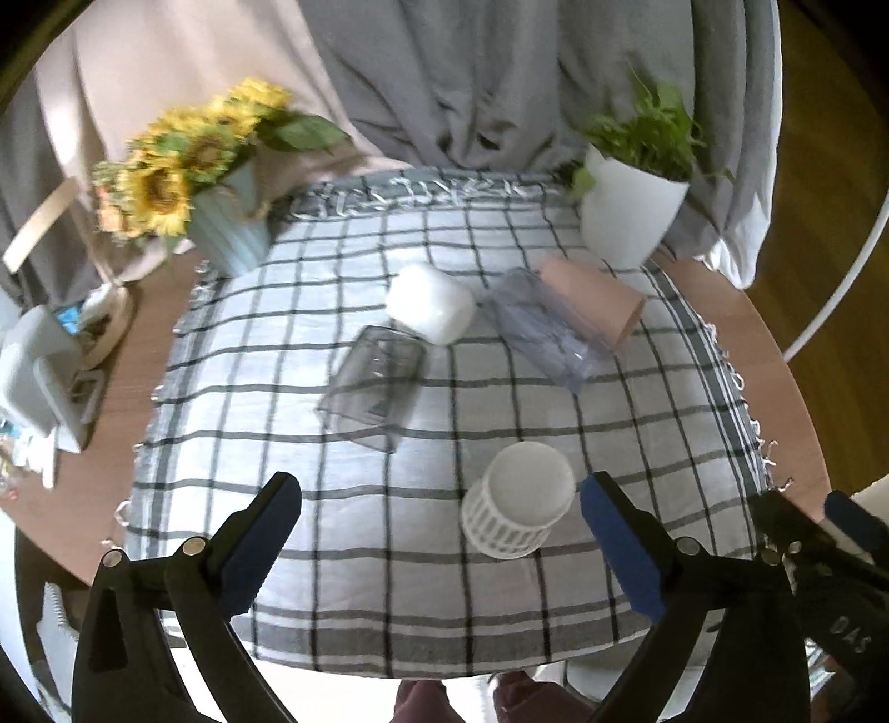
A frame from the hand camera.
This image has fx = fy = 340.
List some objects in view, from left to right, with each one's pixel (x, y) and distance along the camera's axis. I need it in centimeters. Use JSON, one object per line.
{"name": "light blue metal vase", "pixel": [221, 228], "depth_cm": 34.3}
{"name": "checkered tablecloth", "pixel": [377, 574], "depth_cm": 22.9}
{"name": "white cup", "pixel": [434, 305], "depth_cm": 30.0}
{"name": "white slotted plastic cup", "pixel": [528, 487], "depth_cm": 17.6}
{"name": "white plant pot", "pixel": [628, 211], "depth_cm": 33.3}
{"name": "green potted plant", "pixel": [632, 182], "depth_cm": 29.5}

